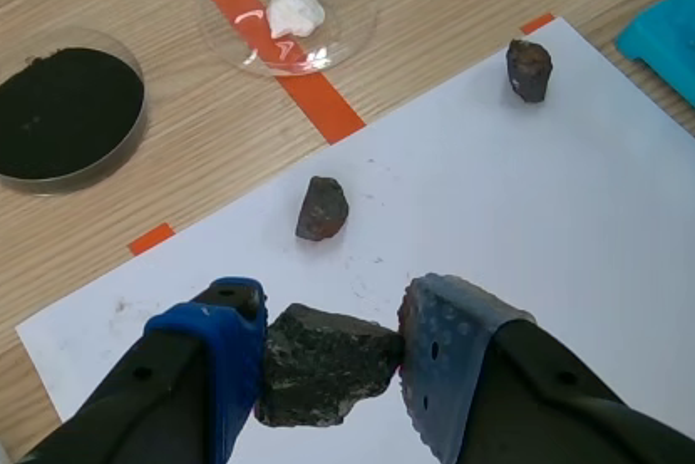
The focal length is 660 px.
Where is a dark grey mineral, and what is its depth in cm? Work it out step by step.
Position in the image: (327, 359)
Endpoints: (265, 361), (387, 385)
Size in pixels = √((387 - 265)² + (385 - 361)²) = 124 px
Physical size ≈ 2.7 cm
Depth = focal length × physical size / size in pixels = 660 × 2.7 / 124 = 14.4 cm
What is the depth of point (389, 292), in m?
0.277
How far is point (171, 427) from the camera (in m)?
0.102
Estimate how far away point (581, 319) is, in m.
0.269
